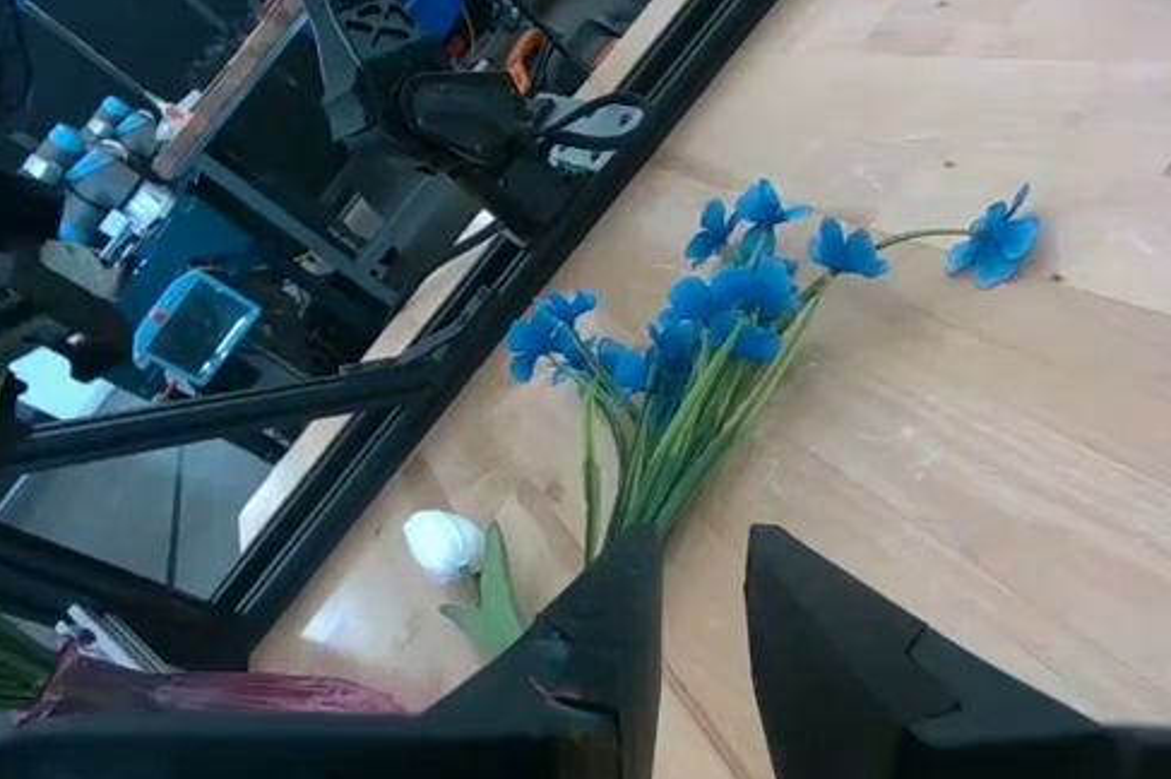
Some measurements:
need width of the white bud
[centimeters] about 3.6 cm
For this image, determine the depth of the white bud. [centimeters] about 37.2 cm
